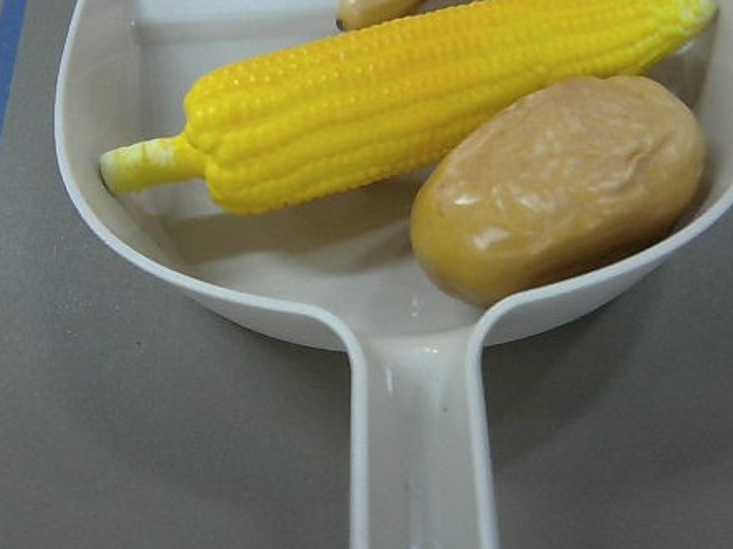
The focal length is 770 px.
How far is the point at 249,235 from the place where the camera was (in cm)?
26.5

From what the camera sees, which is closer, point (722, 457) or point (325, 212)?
point (722, 457)

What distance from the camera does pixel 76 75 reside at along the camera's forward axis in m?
0.26

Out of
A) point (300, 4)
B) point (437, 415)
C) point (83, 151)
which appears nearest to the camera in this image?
point (437, 415)

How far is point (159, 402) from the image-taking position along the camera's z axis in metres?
0.25

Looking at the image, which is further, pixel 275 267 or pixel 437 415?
pixel 275 267

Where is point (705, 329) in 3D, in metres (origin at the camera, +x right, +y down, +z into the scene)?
(0.110, 0.018, 0.249)

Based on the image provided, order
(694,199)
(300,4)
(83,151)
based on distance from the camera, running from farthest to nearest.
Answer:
(300,4) > (83,151) > (694,199)

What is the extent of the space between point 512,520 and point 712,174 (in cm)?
12.0

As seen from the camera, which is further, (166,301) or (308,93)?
(166,301)

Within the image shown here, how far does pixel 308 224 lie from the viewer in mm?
265

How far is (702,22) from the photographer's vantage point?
255 millimetres

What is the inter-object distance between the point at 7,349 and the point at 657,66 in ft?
0.80

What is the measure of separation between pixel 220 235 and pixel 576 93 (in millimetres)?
126

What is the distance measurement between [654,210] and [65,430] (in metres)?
0.19

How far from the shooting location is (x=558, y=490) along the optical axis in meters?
0.23

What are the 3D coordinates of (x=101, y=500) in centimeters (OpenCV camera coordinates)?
(-8.2, 7.0, 24.0)

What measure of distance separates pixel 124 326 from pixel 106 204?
43mm

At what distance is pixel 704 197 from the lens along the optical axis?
0.732 feet

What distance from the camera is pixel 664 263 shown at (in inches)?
10.14

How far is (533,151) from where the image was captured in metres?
0.21

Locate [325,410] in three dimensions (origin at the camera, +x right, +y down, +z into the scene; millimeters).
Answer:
(-13, 43, 246)

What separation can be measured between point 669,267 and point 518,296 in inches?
3.68
